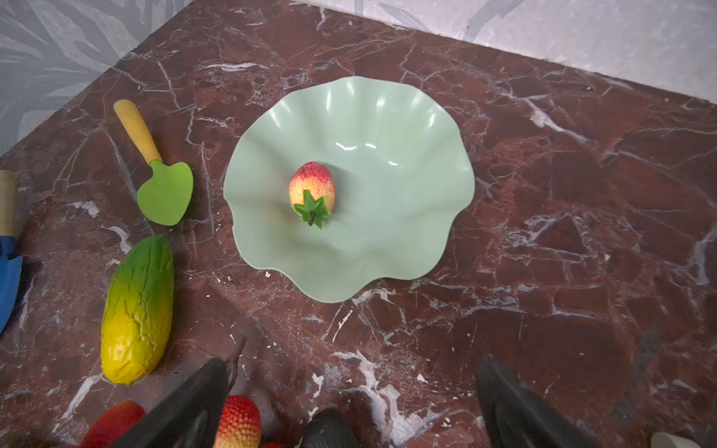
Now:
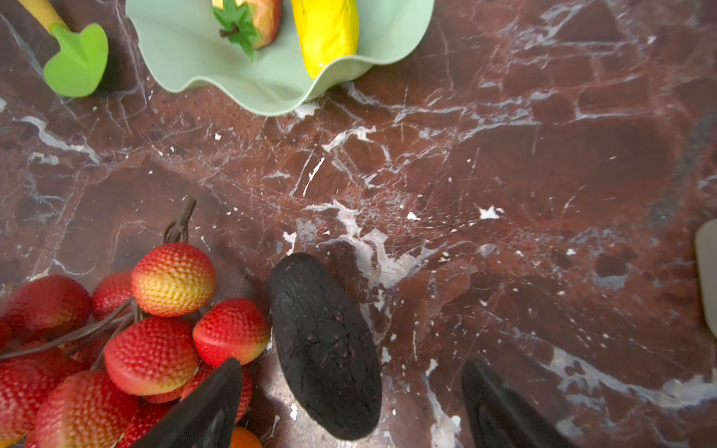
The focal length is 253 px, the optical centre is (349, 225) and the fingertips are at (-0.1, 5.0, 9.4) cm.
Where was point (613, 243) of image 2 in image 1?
[585, 434]
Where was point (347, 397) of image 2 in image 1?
out of view
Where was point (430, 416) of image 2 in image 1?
out of view
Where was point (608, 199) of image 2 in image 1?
[580, 391]
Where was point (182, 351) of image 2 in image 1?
out of view
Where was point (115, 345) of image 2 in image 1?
out of view
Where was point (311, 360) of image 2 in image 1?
out of view
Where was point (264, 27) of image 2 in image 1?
[330, 206]
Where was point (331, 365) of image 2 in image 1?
out of view
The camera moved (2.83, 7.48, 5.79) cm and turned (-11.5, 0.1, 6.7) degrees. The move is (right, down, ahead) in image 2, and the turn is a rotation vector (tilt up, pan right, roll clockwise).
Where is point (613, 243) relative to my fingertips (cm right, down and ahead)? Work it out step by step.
Match in image 1: (585, 434)
Lens distortion: small, but non-square pixels can throw off triangulation
Estimated depth ≈ 15.6 cm
Right of the camera = (x - centre x) * depth / focal length = (613 - 349) * 15.6 / 253 = 16.3 cm
Down from the camera = (y - centre y) * depth / focal length = (243 - 225) * 15.6 / 253 = 1.1 cm
From the fingertips = (right, down, depth) - fingertips = (16.3, 1.1, 15.6) - (-0.1, 5.0, 9.4) = (16.4, -3.9, 6.2) cm
Between the fingers? no
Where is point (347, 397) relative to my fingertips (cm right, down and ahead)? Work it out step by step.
Match in image 1: out of view, so can't triangulate
Estimated depth ≈ 11.6 cm
Right of the camera ≈ -0.1 cm
Down from the camera ≈ 7.4 cm
From the fingertips = (right, down, depth) - fingertips = (-0.1, 7.4, 11.6) - (-0.1, 5.0, 9.4) = (0.0, 2.4, 2.2) cm
Between the fingers? no
